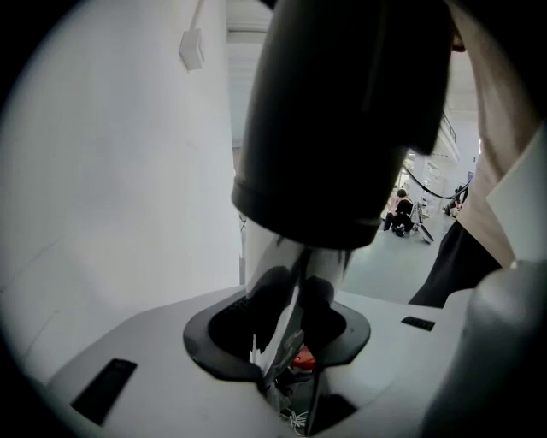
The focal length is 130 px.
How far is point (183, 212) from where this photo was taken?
0.253 meters

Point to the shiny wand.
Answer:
[261, 257]

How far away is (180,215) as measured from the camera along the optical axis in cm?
24.1

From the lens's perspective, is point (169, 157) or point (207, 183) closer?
point (169, 157)

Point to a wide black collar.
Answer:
(202,347)

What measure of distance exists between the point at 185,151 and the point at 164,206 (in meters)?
0.169

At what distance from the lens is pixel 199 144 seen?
1.206ft

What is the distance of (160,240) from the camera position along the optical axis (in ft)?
0.532

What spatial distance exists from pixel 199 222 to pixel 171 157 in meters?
0.199

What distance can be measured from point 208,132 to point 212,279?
0.590 metres

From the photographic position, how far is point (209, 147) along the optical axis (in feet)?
1.642

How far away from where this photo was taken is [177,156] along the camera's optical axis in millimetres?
224

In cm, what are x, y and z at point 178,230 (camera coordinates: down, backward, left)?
(2.2, -22.3, 19.0)

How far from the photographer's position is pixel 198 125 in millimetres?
342

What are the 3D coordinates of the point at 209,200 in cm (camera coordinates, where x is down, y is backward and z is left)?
(-7.6, -48.3, 25.5)

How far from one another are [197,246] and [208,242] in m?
0.102

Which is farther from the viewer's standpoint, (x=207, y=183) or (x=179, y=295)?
(x=207, y=183)

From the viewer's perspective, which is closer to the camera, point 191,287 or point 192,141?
point 191,287

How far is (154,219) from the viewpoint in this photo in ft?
0.501
